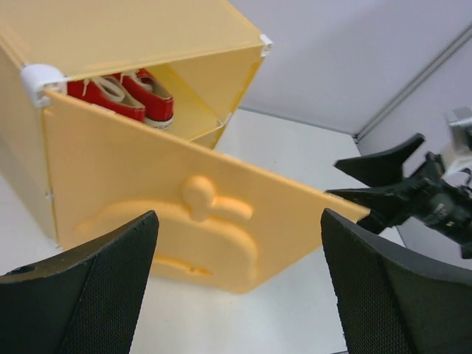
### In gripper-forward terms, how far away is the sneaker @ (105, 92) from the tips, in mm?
about 287 millimetres

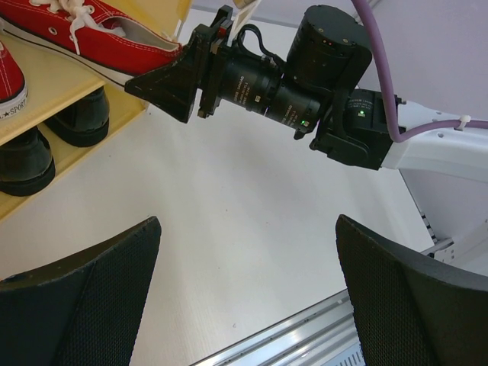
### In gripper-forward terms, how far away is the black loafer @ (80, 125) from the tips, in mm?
about 248 millimetres

